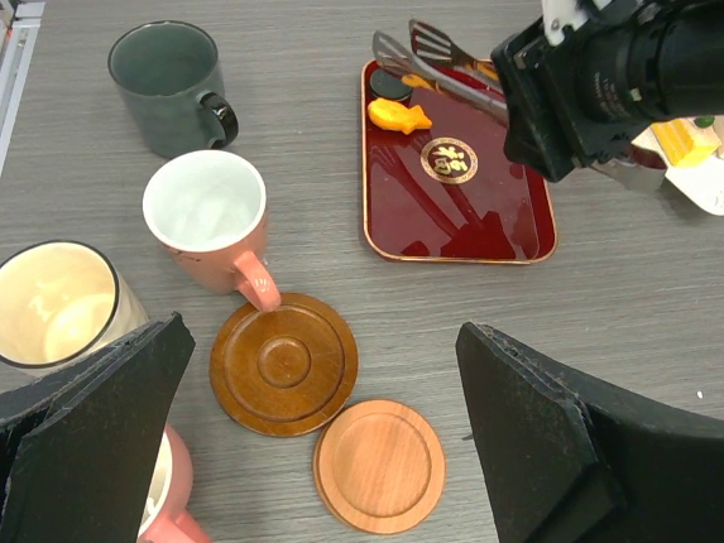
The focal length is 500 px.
Is it false or true that the cream mug @ (57, 302) lies on the side of the pink mug @ (206, 196) opposite the left? -> false
Of two statements, 'the pink mug @ (206, 196) is left of the centre' and 'the pink mug @ (206, 196) is right of the centre', which is true, the first or the second? -> the first
With image rows numbered from the top starting at zero, is the row number of the pink mug @ (206, 196) smaller than that of the cream mug @ (57, 302)? -> yes
